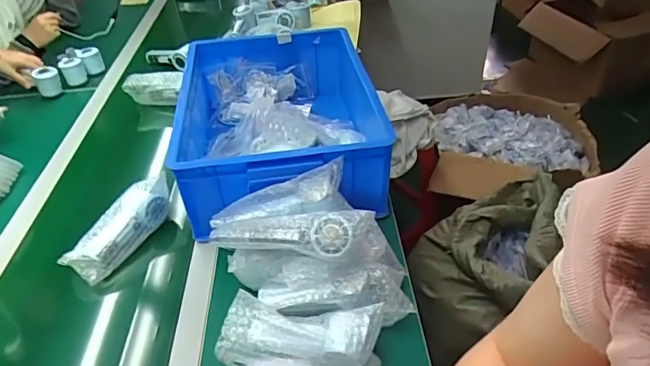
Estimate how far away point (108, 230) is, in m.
0.763
